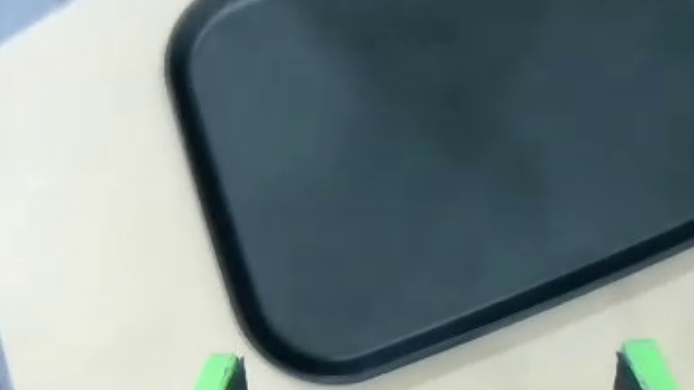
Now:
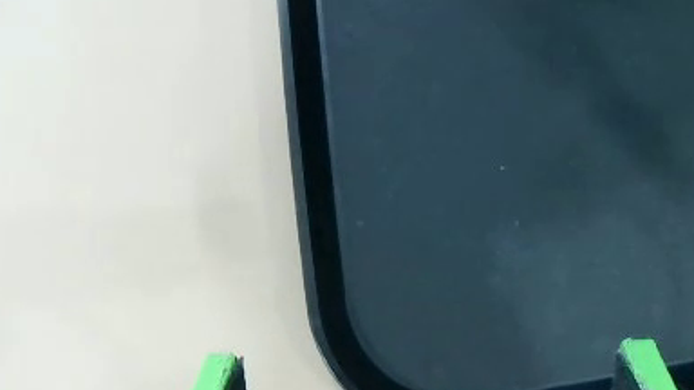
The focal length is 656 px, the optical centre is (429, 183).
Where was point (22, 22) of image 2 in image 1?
[27, 175]
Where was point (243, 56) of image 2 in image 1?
[170, 161]
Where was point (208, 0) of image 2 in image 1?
[142, 131]
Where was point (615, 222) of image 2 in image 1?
[438, 203]
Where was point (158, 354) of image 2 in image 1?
[155, 373]
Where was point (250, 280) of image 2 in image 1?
[203, 306]
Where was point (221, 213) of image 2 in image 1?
[177, 267]
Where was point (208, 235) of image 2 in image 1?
[172, 283]
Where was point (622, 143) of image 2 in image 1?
[430, 147]
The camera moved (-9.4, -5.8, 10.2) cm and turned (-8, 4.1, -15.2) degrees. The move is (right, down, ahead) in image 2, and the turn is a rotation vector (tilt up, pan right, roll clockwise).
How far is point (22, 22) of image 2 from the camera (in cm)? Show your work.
Same point in image 1: (27, 175)
Lens distortion: too large to triangulate
Estimated depth ≈ 26.5 cm
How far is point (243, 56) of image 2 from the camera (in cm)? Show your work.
Same point in image 1: (170, 161)
Lens distortion: too large to triangulate
Estimated depth ≈ 26.7 cm
